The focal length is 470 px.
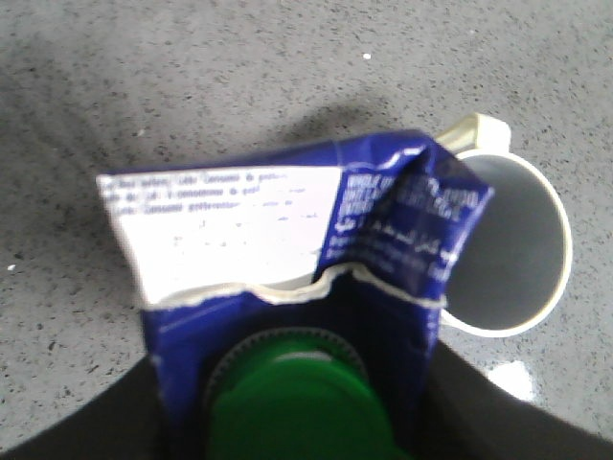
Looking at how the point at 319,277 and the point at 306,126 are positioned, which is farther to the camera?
the point at 306,126

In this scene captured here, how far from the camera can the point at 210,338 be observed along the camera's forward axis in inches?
3.10

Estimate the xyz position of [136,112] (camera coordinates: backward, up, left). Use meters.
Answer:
(-0.285, 0.058, 0.103)

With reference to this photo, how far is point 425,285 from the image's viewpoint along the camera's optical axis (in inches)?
2.96

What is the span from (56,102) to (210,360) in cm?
24.9

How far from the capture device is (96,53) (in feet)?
0.931

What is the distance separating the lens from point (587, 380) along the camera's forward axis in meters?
0.323

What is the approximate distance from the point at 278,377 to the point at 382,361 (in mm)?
23

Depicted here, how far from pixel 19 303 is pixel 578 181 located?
0.367 metres

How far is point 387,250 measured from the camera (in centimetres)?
8.2

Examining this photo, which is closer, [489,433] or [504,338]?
[489,433]

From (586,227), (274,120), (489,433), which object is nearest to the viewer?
(489,433)

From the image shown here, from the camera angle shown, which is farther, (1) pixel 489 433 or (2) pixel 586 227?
(2) pixel 586 227

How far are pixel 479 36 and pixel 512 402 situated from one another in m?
0.318

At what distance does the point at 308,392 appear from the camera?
0.075 metres

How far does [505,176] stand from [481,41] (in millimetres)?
144

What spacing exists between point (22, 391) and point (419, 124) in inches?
11.20

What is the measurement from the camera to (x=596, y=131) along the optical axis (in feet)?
1.132

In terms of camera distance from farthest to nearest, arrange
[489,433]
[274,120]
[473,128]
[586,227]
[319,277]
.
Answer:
[586,227] → [274,120] → [473,128] → [319,277] → [489,433]

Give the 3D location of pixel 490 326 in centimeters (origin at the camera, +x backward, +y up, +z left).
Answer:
(-21.9, -5.4, -8.5)

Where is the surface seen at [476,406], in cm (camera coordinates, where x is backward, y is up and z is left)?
(-7.2, -3.0, -2.6)

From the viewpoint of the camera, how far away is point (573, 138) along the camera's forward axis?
341 mm

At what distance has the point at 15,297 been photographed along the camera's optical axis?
0.258 m
